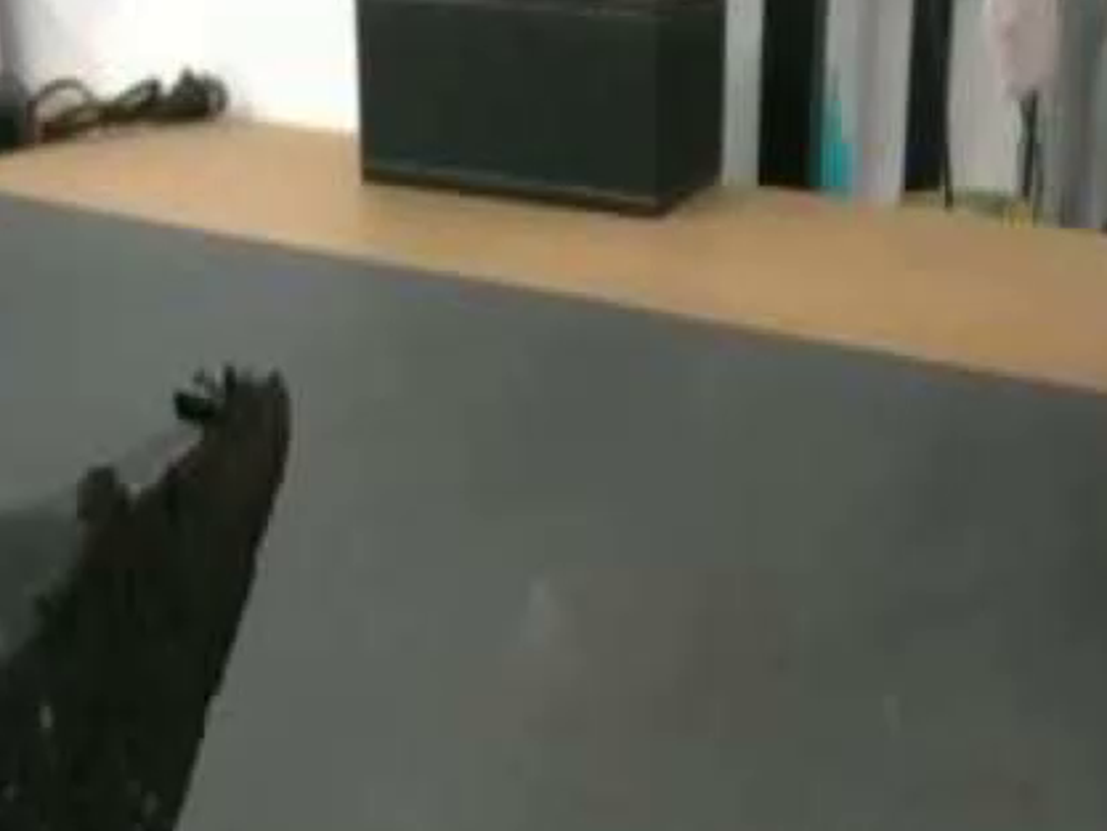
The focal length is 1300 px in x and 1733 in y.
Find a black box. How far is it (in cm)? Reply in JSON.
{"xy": [540, 88], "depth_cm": 76.3}
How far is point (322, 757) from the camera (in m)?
0.316
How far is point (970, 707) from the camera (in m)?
0.342
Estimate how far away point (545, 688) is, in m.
0.345
